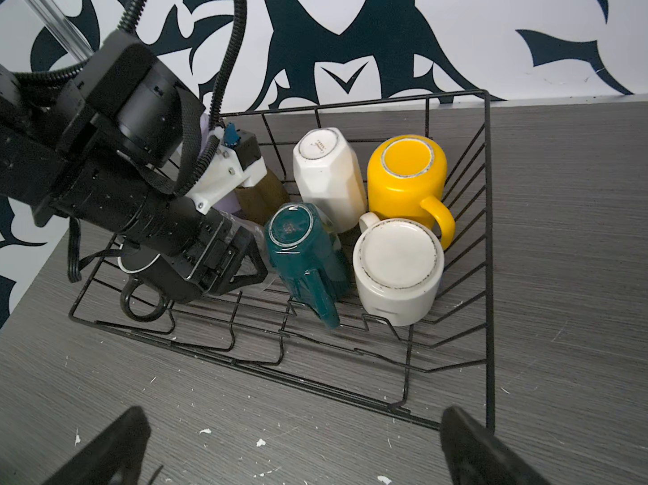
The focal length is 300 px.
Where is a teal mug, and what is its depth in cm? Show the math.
Location: (307, 256)
Edge pixels: (283, 205), (339, 322)
Size in pixels = sqrt((339 - 283)**2 + (322 - 205)**2) = 130 px
Actual size ~ 13.0 cm
Distance = focal length * actual size / size in pixels = 300 * 13.0 / 130 = 30.0 cm
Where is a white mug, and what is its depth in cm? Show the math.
Location: (396, 250)
Edge pixels: (387, 319), (406, 219)
Size in pixels = sqrt((406 - 387)**2 + (319 - 219)**2) = 102 px
Actual size ~ 9.5 cm
Distance = focal length * actual size / size in pixels = 300 * 9.5 / 102 = 27.9 cm
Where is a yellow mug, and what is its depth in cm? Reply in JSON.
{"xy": [408, 161], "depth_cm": 30.8}
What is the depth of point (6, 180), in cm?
18.2
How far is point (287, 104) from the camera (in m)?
0.64
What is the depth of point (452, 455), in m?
0.09
